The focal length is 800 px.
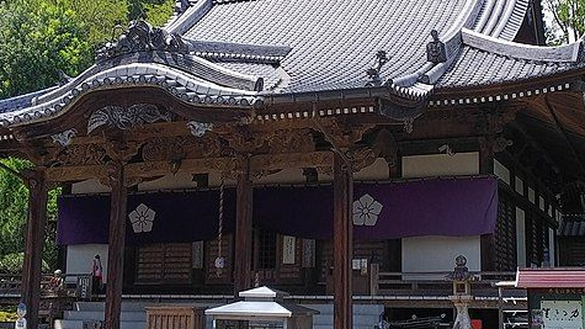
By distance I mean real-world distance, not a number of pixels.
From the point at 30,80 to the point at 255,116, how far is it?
74.4 feet

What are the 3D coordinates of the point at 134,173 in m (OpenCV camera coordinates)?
(-3.02, 0.16, 15.65)

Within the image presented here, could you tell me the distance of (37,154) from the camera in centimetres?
1660

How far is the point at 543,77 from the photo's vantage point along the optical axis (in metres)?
13.4

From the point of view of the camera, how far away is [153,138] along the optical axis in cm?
1573

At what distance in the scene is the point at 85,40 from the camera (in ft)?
123

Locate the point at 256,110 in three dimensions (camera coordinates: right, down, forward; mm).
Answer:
(-590, -905, 13424)

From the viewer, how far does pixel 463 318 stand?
1221cm

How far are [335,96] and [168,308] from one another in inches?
195

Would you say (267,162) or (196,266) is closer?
(267,162)

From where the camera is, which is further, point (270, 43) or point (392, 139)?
point (270, 43)

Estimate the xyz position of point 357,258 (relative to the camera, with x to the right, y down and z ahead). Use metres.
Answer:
(1.40, 2.00, 17.08)

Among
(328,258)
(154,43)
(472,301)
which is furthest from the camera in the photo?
(328,258)

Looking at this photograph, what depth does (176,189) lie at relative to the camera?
18.9 meters

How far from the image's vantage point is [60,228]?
66.4ft

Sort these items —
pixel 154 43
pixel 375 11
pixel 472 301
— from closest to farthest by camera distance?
pixel 472 301 < pixel 154 43 < pixel 375 11

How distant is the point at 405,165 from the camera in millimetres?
16517

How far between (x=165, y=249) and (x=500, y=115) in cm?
870

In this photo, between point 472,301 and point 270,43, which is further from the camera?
point 270,43

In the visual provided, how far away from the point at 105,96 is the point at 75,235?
6562 mm

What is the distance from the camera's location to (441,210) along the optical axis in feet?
52.0

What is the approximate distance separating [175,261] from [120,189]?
4.27 meters

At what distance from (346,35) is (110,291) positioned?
8.56 meters
